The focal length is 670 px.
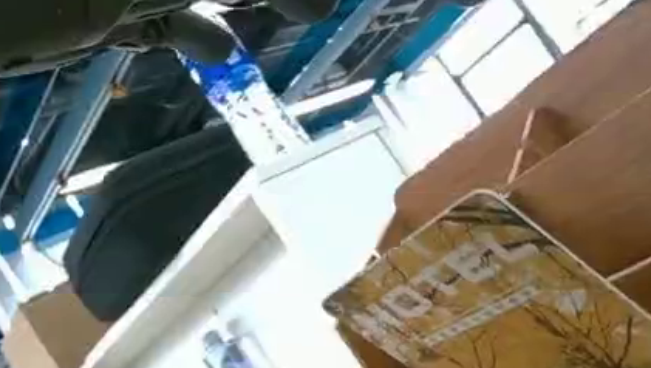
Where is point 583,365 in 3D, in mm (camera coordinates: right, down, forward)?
(51, 36, 128)

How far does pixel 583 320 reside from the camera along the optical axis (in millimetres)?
120

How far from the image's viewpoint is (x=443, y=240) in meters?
0.119

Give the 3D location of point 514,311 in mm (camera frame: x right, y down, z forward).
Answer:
(36, 24, 125)

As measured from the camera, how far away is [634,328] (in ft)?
0.382

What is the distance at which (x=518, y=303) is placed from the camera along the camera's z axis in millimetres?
123

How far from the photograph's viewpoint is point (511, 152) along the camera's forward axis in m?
0.294

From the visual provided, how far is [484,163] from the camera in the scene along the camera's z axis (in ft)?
0.995

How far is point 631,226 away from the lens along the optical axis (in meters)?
0.217

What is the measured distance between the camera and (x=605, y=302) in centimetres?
11.5

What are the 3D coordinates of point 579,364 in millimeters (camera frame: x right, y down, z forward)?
(50, 36, 128)

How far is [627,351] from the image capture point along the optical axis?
0.397 feet
